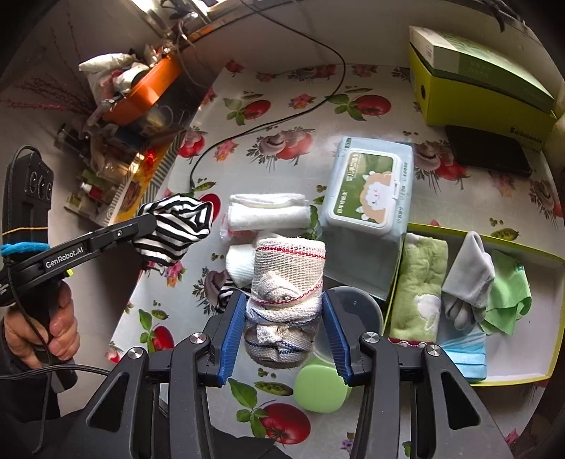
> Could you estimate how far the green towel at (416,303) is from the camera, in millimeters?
166 millimeters
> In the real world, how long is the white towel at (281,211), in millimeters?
102 millimeters
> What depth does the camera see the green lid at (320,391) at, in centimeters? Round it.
15 centimeters
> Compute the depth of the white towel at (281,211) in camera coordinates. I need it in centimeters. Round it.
26 centimeters
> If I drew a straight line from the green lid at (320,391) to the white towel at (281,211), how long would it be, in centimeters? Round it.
20 centimeters
